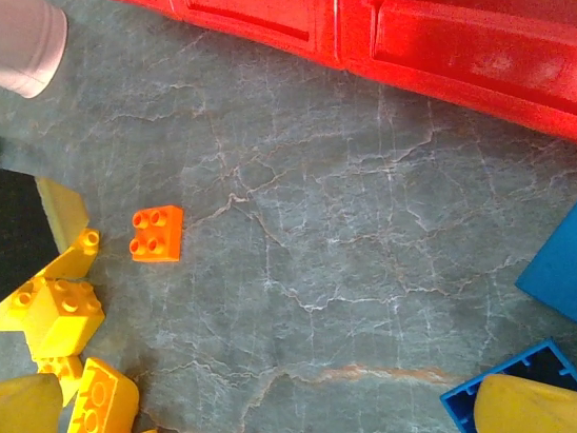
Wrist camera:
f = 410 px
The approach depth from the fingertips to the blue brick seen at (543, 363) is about 0.4 inches.
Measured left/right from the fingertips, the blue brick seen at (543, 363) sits 2.7 inches right.
